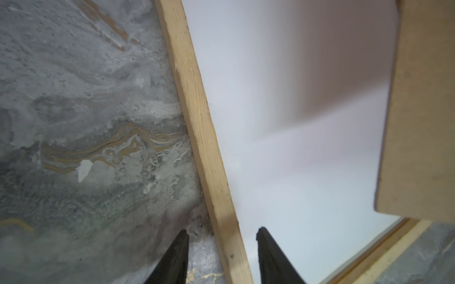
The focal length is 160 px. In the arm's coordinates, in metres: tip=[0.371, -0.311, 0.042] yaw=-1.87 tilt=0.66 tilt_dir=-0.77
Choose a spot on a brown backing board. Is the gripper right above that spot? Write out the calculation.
Brown backing board: pixel (171, 13)
Going straight down, the gripper lands at: (216, 232)
Error right in the picture ≈ -0.032 m
Error up in the picture ≈ 0.130 m
Picture right, in the arm's axes = (cos(yaw), sin(yaw)) = (cos(-1.87), sin(-1.87)) = (-0.295, -0.956)
Picture up, in the arm's axes = (-sin(yaw), cos(yaw)) = (0.956, -0.295)
Move = error right × picture right + error up × picture up = -0.032 × (-0.295, -0.956) + 0.130 × (0.956, -0.295) = (0.134, -0.008) m
New position = tip + move = (0.371, -0.311) + (0.134, -0.008) = (0.505, -0.319) m
Distance to move = √(0.134² + (-0.008)²) = 0.134 m
Lined up (within 0.02 m)? 0.134 ≥ 0.02, so no
